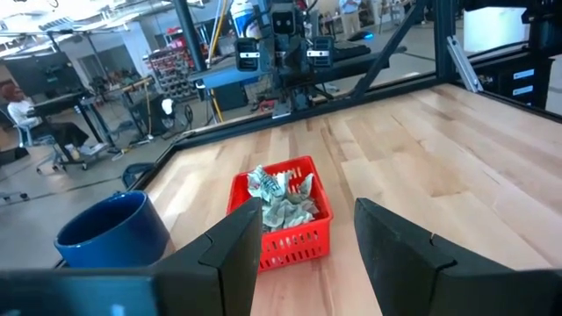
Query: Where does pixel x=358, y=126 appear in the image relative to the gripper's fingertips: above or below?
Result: above
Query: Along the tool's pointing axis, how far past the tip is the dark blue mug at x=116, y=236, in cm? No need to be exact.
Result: approx. 16 centimetres
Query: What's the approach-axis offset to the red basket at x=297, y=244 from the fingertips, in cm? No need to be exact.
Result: approx. 11 centimetres
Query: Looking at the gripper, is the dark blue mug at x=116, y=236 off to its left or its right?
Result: left
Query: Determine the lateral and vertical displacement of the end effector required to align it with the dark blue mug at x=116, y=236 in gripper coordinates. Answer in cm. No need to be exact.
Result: 19 centimetres left and 12 centimetres down
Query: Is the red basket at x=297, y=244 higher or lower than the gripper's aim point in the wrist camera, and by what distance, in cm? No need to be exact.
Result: 10 centimetres down
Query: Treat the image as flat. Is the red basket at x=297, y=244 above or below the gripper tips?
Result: below
